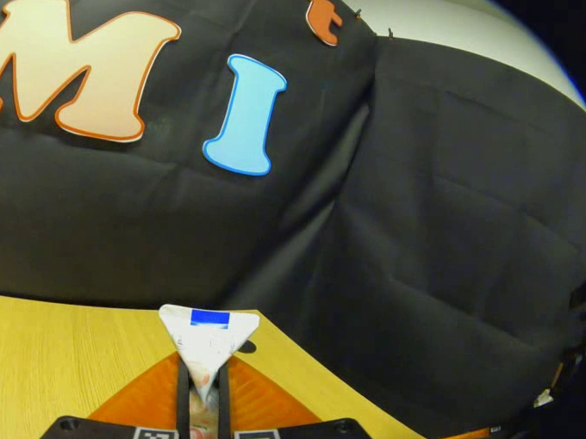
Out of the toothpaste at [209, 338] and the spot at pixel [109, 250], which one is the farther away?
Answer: That's the spot at pixel [109, 250].
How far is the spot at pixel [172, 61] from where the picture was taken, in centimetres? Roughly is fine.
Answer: It's roughly 35 centimetres from the lens.
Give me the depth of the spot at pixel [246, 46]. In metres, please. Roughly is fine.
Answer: 0.43 metres or so.
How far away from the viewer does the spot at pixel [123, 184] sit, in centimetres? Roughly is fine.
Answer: 37 centimetres.
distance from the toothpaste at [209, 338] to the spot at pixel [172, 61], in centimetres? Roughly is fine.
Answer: Somewhere around 46 centimetres.
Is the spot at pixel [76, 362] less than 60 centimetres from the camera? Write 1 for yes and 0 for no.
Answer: 1
